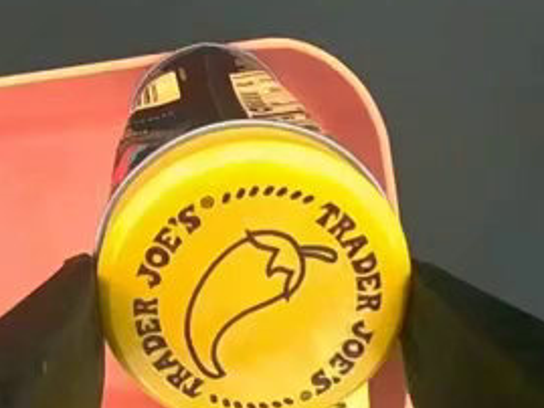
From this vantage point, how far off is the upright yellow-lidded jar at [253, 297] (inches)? Approx. 3.8 in
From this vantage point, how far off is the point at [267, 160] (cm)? Approx. 9.3 cm
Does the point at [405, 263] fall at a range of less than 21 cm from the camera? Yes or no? Yes
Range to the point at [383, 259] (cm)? Approx. 9.8 cm
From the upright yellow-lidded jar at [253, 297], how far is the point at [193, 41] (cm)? Approx. 19.5 cm
